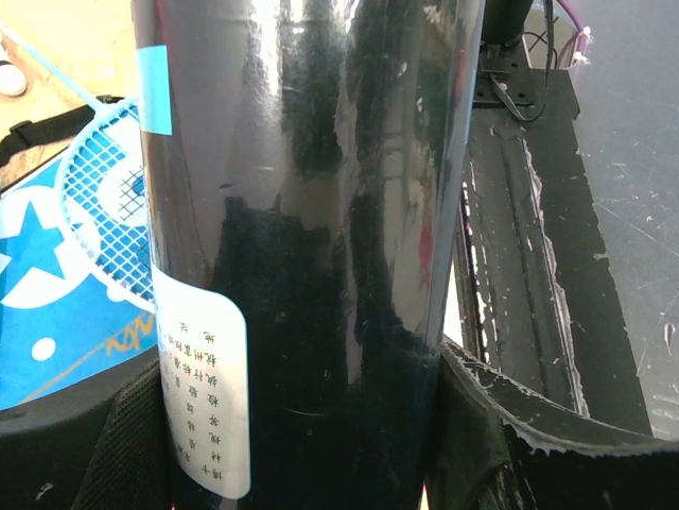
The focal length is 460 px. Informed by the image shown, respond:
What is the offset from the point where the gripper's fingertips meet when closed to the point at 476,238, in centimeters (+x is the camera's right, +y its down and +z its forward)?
(12.2, -4.0, 23.2)

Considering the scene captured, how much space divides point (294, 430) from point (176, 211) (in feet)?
0.14

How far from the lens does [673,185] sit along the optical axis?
404mm

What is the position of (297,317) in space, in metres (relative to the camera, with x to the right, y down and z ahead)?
(-0.007, 0.010, 0.074)

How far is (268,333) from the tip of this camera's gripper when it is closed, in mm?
74

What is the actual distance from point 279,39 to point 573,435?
0.07 m

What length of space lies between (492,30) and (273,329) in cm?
46.4

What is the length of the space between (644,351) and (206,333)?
366 millimetres

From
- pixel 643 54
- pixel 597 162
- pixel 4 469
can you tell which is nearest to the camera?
pixel 4 469

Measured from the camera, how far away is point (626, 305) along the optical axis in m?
0.35

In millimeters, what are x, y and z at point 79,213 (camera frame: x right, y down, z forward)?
(-206, -33, 360)

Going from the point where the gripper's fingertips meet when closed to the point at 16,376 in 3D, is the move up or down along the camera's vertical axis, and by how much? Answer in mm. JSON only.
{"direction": "down", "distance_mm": 56}

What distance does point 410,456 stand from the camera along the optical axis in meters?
0.10

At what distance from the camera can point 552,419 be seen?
81 millimetres

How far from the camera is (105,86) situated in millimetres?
439

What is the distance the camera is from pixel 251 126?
66 millimetres

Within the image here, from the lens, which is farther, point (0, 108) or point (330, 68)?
point (0, 108)

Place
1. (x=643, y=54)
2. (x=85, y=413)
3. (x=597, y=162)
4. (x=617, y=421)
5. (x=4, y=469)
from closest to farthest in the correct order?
(x=4, y=469), (x=85, y=413), (x=617, y=421), (x=597, y=162), (x=643, y=54)

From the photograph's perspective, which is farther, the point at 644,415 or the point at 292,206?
the point at 644,415

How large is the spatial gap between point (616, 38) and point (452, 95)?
1.778 ft

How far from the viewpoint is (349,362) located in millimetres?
78

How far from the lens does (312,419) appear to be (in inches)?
3.17

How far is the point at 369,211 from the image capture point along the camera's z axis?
0.07 m

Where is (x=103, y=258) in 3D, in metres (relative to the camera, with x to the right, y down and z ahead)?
(-0.179, 0.003, 0.344)

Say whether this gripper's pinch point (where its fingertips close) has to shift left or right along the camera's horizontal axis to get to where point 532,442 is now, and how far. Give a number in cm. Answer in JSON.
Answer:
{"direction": "right", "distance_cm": 3.7}

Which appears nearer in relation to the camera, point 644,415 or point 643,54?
point 644,415

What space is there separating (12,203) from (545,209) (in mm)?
437
